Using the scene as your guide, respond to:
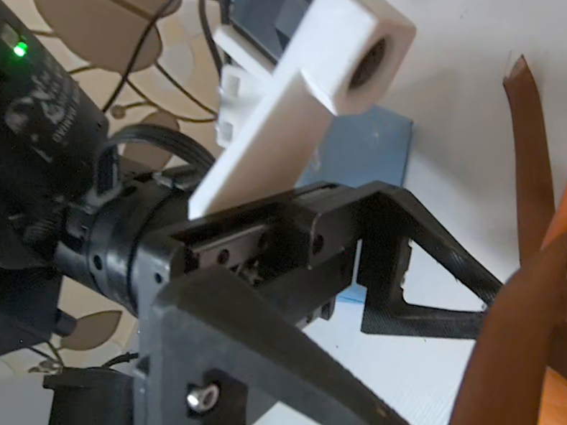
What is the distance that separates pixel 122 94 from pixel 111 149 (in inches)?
19.85

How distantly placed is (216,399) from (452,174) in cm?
23.2

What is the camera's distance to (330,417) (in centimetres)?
12.1

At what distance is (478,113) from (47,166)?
24.6 centimetres

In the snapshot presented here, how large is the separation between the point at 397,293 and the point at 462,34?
22.0 centimetres

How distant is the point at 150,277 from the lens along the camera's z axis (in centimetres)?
15.0

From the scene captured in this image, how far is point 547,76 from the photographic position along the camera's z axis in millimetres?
266

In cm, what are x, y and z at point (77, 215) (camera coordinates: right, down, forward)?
(-7.7, 0.1, 20.8)

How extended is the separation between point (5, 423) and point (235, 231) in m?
0.339

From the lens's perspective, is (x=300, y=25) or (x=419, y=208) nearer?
(x=300, y=25)

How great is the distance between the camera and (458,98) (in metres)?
0.328

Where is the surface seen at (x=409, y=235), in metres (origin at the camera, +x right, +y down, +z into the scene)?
(0.056, 0.010, 0.205)

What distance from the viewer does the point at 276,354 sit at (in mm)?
127

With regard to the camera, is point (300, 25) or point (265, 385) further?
point (300, 25)

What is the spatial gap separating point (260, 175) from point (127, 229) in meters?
0.056

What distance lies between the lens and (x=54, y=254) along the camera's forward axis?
214 mm

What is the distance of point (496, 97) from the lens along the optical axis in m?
0.297

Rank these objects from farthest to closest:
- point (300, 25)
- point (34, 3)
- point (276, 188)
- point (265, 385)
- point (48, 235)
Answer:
point (34, 3) → point (48, 235) → point (276, 188) → point (300, 25) → point (265, 385)

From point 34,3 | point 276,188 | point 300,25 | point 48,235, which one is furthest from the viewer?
point 34,3

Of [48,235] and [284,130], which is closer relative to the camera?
[284,130]

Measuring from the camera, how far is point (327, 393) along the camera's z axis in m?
0.121

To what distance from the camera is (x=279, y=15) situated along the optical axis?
156 mm

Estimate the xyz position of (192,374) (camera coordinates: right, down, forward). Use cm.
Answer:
(-2.3, 4.1, 13.5)
